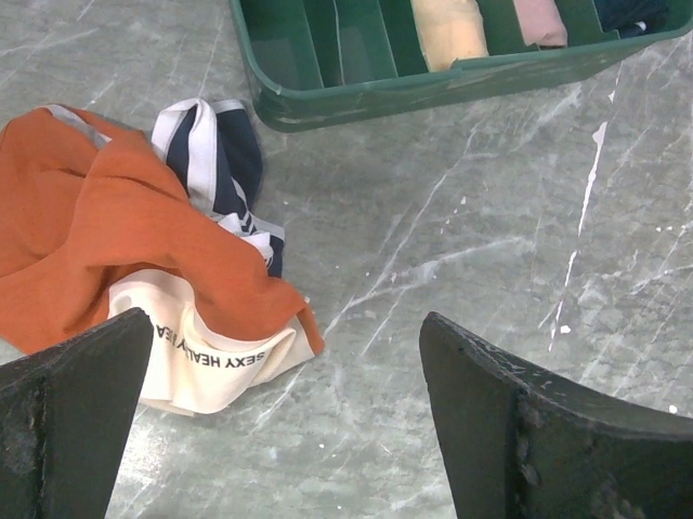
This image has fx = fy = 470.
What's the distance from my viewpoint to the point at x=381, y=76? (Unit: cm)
The point at x=381, y=76 sits about 36.1 centimeters away.
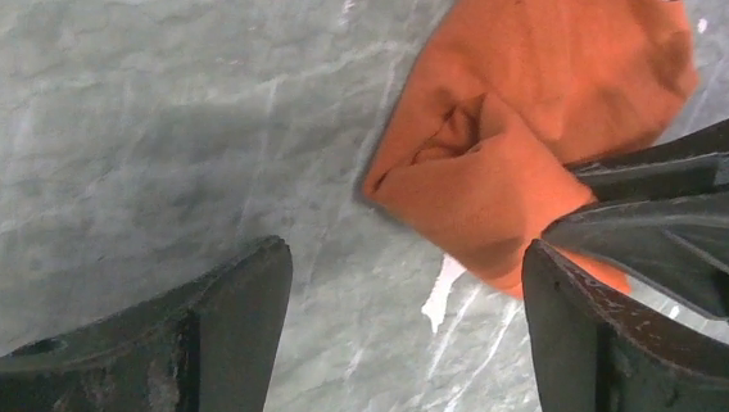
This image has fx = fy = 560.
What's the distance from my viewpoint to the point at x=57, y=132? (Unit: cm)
The point at x=57, y=132 sits about 12.1 centimeters away.
